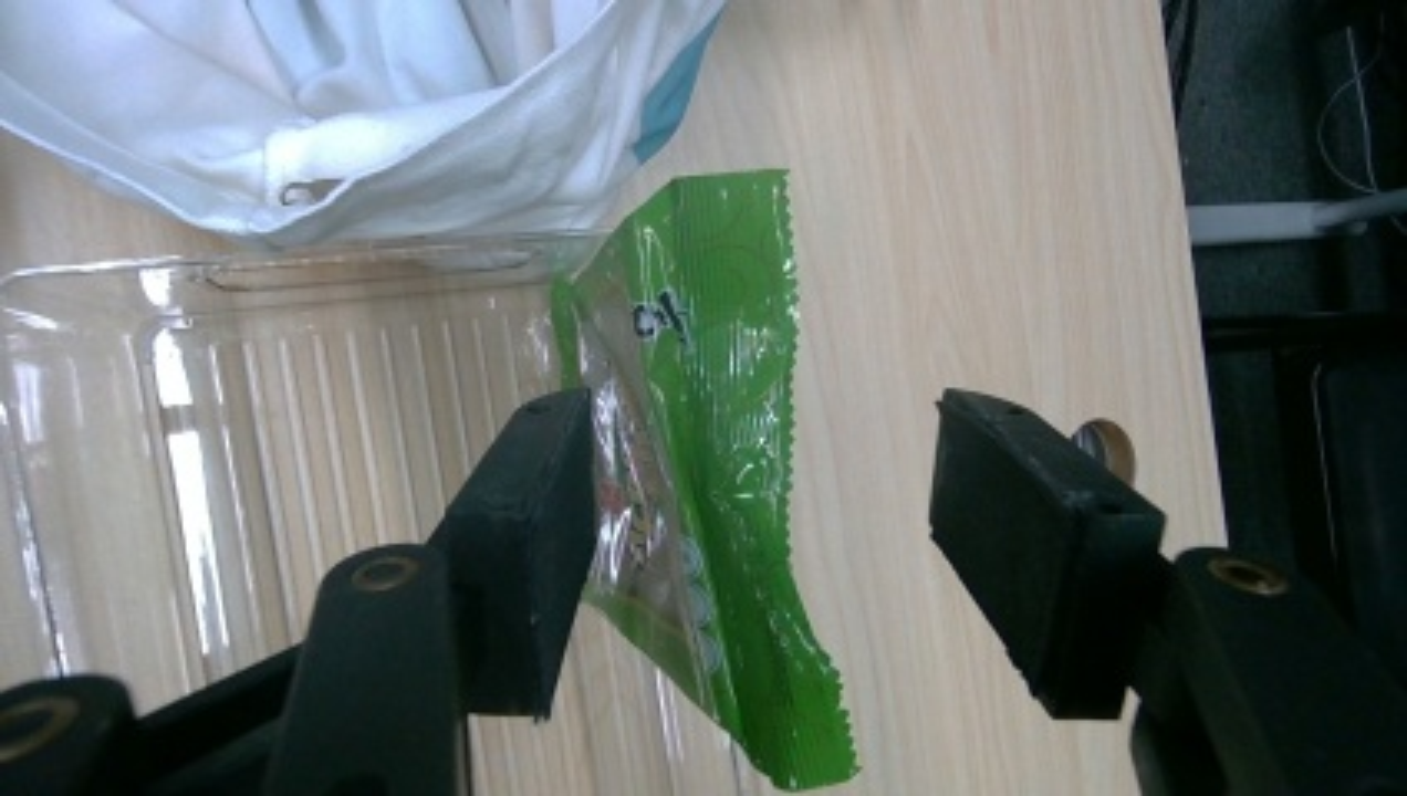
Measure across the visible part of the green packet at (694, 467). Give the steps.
Actual span ≈ 10.5 cm
Edges: (660, 191), (727, 731)
Apparent span = √((727 - 660)² + (731 - 191)²) = 544 px
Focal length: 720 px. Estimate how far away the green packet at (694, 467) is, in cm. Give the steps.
Distance from the camera = focal length · actual span / apparent span = 720 · 10.5 / 544 = 13.9 cm
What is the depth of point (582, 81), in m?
0.17
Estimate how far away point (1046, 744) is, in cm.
34.6
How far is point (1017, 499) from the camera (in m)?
0.08
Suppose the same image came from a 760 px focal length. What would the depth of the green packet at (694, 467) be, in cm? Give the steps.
Distance from the camera = focal length · actual span / apparent span = 760 · 10.5 / 544 = 14.7 cm
